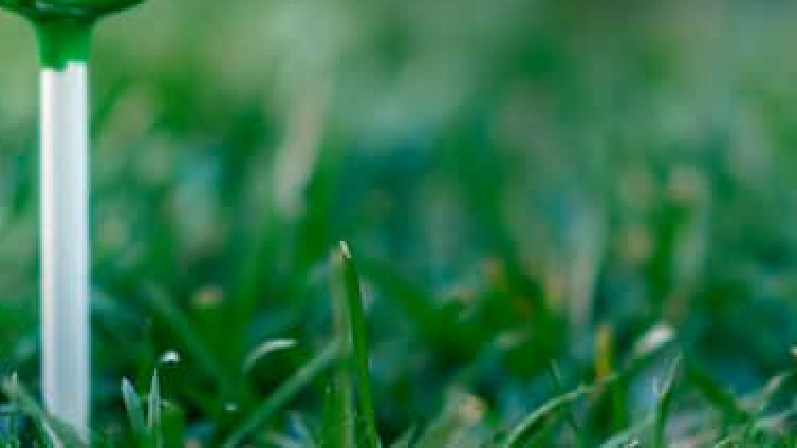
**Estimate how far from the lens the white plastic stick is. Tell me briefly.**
Looks like 34.5 cm.

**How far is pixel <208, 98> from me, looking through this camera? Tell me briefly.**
Somewhere near 48.6 cm.

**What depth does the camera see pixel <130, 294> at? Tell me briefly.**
That's 39.7 cm.

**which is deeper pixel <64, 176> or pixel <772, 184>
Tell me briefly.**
It's pixel <772, 184>.

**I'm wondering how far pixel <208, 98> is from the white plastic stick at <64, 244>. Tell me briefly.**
It comes to 14.1 cm.

